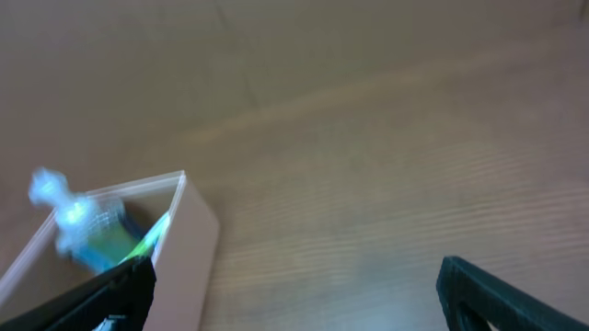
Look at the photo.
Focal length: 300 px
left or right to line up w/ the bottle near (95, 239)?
left
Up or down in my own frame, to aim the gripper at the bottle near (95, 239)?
down
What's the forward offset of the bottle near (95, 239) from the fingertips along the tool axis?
about 0.203 metres
